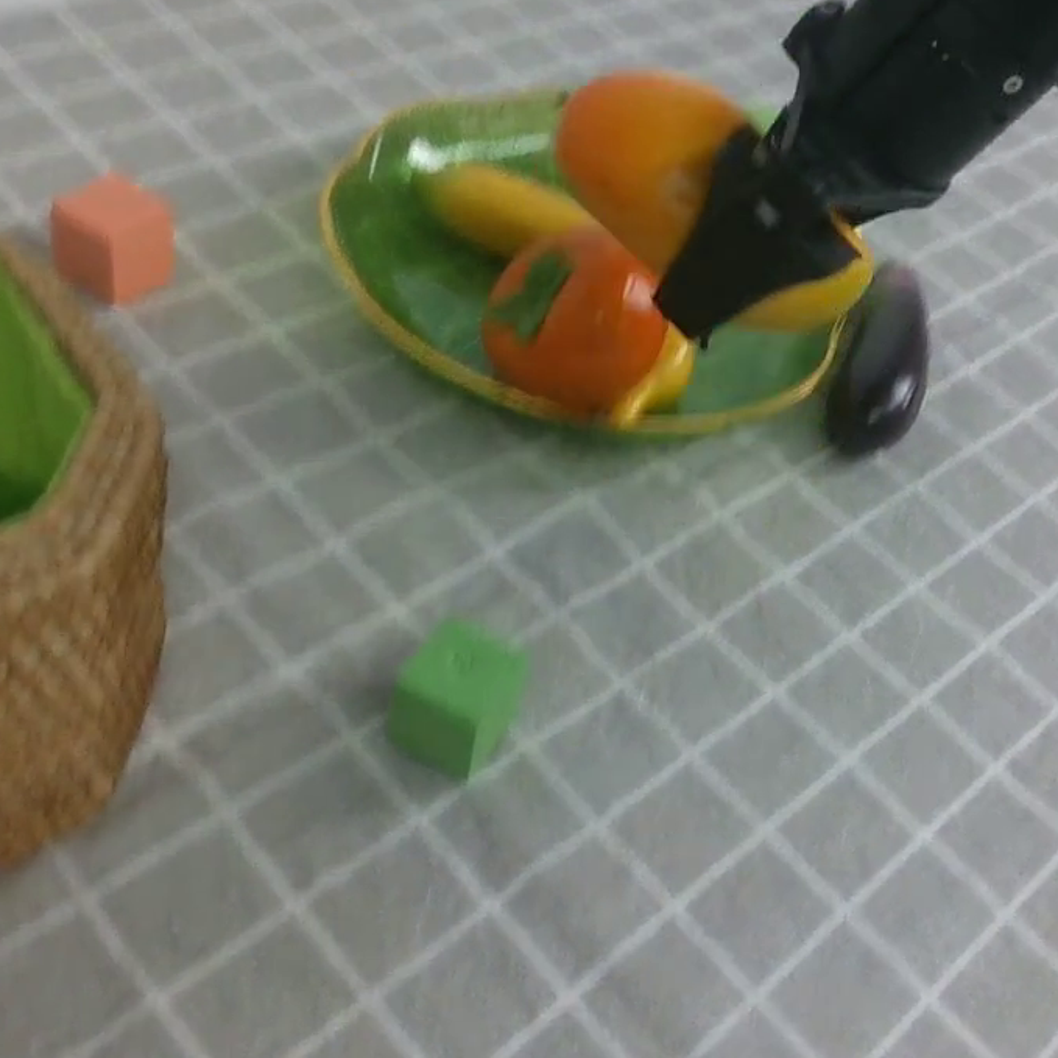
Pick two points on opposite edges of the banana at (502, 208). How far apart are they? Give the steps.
True size ≈ 4.3 cm
Opposite edges: (486, 252), (516, 173)
Size in pixels = √((516 - 486)² + (252 - 173)²) = 85 px
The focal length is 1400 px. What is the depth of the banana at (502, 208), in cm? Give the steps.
Distance from the camera = focal length × true size / size in pixels = 1400 × 4.3 / 85 = 70.8 cm
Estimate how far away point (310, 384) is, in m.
0.646
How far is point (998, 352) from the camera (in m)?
0.809
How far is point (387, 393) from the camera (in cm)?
65.4
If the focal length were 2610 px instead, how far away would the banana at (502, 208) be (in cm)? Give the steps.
Distance from the camera = focal length × true size / size in pixels = 2610 × 4.3 / 85 = 132.0 cm
